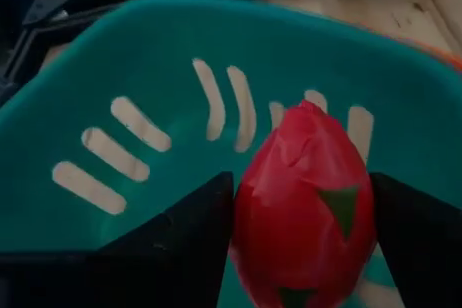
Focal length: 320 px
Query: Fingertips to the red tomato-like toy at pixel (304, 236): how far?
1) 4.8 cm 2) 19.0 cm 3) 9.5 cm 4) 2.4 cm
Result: 4
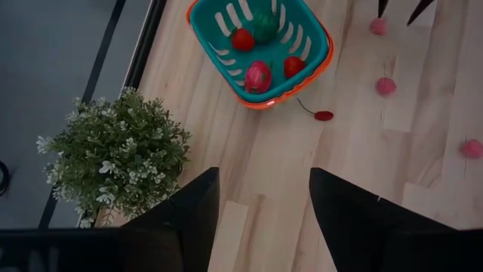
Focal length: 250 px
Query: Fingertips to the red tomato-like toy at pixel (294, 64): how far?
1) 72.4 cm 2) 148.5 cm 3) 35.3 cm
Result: 3
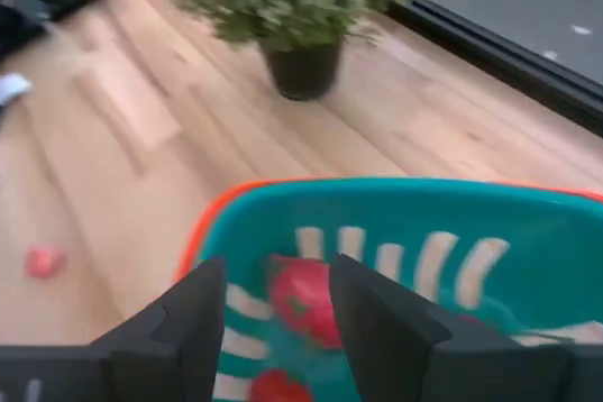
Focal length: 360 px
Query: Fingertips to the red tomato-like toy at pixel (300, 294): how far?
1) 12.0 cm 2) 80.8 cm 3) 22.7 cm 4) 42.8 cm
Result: 1
